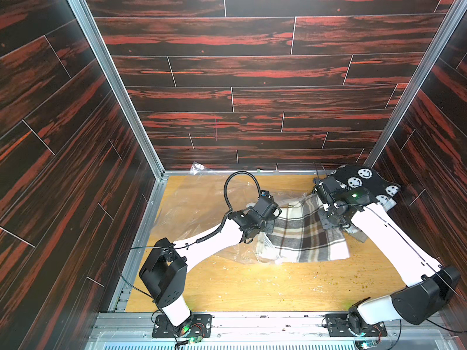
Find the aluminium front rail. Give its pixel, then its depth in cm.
(229, 332), 74.4 cm
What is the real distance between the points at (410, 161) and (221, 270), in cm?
91.2
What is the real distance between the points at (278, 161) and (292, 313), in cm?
75.7
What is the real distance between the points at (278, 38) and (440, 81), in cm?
58.7
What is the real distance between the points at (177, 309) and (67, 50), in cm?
83.8
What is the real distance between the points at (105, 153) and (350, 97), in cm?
101.6
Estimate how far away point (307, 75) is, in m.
0.832
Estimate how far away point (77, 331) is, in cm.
68.4
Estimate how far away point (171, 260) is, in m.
0.494
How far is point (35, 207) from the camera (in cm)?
54.9
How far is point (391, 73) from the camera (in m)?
0.837
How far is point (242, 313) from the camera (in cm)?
78.3
